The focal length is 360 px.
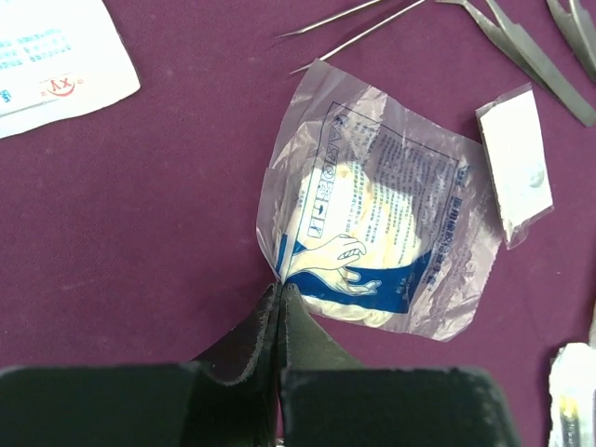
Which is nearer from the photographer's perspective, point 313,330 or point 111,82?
point 313,330

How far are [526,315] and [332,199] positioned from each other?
15.2 cm

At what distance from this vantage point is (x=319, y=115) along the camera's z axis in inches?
5.67

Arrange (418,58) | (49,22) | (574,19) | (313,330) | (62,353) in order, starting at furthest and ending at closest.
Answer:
(574,19) > (418,58) > (62,353) > (49,22) > (313,330)

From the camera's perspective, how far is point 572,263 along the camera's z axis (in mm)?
217

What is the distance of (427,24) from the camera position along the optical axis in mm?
158

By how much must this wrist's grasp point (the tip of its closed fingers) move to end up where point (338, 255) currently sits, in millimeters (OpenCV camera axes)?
(23, -12, 4)

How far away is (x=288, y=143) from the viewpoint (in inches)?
5.71

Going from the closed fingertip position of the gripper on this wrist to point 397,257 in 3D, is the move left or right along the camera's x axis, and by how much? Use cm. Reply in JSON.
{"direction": "right", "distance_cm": 5.0}

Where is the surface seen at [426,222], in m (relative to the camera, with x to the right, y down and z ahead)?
(0.056, -0.002, 0.167)

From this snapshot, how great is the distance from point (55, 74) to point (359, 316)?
14.9cm

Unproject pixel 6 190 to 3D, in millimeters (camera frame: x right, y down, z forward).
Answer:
(-102, -12, 123)

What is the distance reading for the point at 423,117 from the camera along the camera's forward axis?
164 mm

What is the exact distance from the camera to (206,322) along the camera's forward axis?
15.4 cm

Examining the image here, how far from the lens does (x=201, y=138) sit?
0.456 ft

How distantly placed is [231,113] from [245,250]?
5.6cm

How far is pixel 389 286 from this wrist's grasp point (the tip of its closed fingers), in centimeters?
5.0

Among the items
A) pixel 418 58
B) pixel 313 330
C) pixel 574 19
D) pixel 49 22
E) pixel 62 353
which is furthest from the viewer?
pixel 574 19

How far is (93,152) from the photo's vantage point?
0.129 m

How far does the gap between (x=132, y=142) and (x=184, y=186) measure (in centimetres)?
2.4

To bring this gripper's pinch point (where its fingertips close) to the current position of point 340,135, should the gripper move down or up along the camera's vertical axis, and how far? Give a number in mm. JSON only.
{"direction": "up", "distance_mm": 61}

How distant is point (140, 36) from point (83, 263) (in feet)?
0.277

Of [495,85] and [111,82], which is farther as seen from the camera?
[495,85]

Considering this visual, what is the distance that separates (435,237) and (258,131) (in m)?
0.095

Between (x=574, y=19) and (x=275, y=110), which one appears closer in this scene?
(x=275, y=110)

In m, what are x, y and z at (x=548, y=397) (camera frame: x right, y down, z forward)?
(0.159, 0.111, 0.234)

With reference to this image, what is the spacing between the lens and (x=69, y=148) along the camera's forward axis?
4.96 inches
